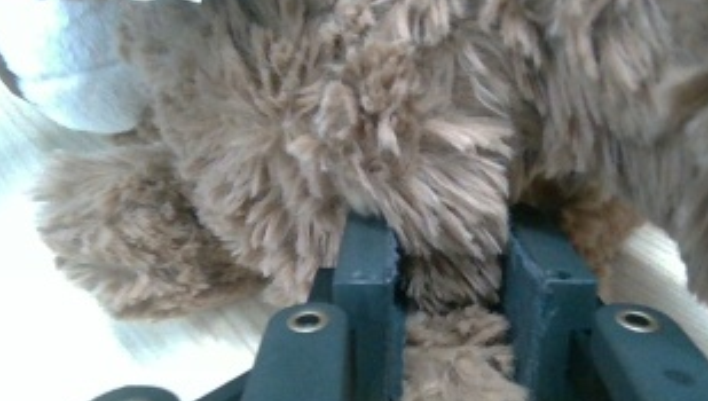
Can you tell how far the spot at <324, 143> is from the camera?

9.0 cm

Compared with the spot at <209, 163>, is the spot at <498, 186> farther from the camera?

No

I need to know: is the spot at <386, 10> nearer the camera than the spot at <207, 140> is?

Yes

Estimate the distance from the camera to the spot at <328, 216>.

9.6 cm

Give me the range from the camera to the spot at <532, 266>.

7.7 cm

